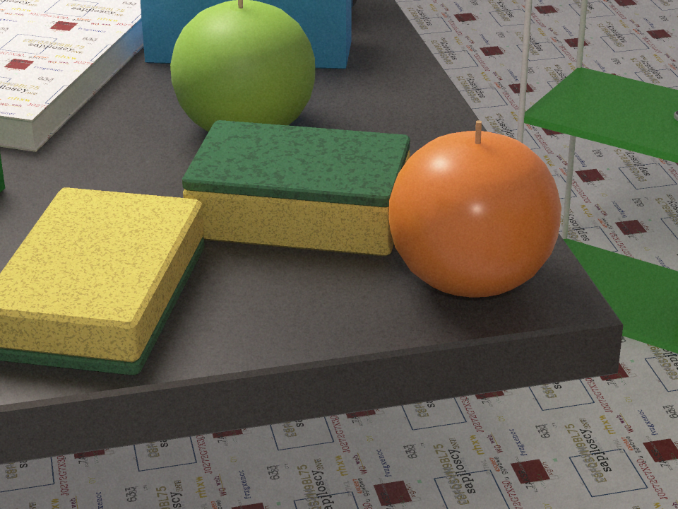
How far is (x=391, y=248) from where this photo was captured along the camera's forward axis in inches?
27.57

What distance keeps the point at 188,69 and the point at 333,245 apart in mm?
136

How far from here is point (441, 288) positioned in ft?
2.146

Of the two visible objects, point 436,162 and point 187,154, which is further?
point 187,154

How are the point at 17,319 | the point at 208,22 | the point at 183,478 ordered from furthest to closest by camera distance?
1. the point at 183,478
2. the point at 208,22
3. the point at 17,319

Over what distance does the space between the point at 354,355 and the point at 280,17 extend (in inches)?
8.80

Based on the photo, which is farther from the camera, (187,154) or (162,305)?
(187,154)

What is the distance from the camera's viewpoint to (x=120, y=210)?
687 mm

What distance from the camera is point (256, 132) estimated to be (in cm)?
73.9

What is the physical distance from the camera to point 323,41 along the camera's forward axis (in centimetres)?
87.2

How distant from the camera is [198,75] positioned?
76.5 cm

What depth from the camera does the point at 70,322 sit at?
0.612 m

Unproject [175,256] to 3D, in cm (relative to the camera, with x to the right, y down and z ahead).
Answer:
(-7.2, 0.1, 65.9)

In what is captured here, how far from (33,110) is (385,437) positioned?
1166 mm

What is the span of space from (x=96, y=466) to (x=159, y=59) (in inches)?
41.43

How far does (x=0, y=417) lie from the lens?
0.606 metres

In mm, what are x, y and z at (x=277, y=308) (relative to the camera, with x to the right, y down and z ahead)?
(-27, 24, 664)

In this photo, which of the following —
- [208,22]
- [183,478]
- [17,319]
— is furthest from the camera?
[183,478]

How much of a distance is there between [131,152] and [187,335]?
0.176 meters

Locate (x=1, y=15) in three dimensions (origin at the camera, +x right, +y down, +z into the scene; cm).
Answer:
(-20.4, -14.4, 90.5)

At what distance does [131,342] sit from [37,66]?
283mm

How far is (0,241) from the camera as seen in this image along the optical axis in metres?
0.715
